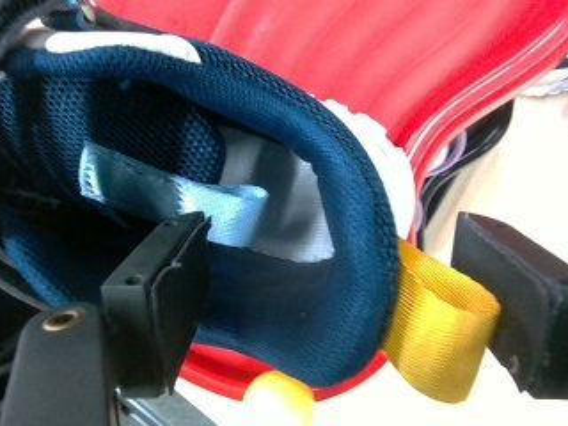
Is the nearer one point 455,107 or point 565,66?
point 455,107

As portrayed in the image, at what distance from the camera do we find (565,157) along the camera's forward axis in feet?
1.36

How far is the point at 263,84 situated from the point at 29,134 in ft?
0.20

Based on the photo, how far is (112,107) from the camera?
9.3 cm

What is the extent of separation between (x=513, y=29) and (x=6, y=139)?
18.7cm

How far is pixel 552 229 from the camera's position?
16.42 inches

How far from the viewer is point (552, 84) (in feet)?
1.37

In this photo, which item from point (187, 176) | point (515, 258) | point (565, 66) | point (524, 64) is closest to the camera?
point (515, 258)

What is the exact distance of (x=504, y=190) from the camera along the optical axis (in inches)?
17.07

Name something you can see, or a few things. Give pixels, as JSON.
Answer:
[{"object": "heel collar", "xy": [306, 293]}]

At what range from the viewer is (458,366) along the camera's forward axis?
0.07 metres

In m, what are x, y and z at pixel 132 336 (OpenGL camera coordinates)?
(-0.026, -0.021, -0.067)

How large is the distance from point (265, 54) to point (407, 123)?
0.229 ft

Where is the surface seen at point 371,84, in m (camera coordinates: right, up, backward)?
(0.039, 0.058, -0.171)

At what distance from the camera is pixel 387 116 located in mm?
172

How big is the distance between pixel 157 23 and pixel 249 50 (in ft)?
0.13

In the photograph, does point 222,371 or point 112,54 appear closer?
point 112,54

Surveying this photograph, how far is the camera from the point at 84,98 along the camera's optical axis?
0.09 metres
